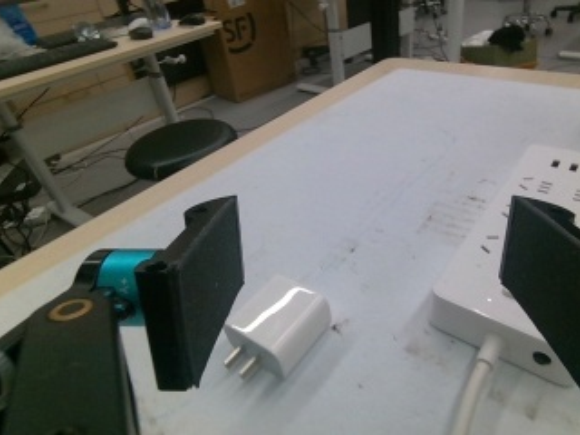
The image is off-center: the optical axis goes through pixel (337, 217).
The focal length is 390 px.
### Please provide the camera-relative position of the power strip as an (x, y, z) triple in mm, using the convention x right, y down, z forward.
86, 40, 234

### With the camera at the origin and axes x right, y down, z forward, what are the coordinates of the adapter in mm?
-34, 64, 228

